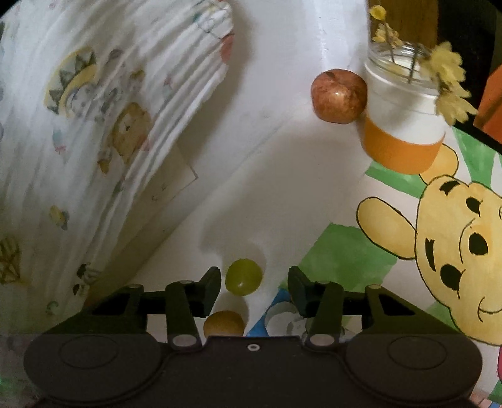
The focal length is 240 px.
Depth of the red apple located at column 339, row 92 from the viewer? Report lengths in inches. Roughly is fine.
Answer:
8
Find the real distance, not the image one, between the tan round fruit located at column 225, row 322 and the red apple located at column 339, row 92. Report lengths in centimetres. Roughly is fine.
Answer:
22
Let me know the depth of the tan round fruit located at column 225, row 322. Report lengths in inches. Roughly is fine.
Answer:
6
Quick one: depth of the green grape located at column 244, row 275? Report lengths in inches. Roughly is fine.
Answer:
6
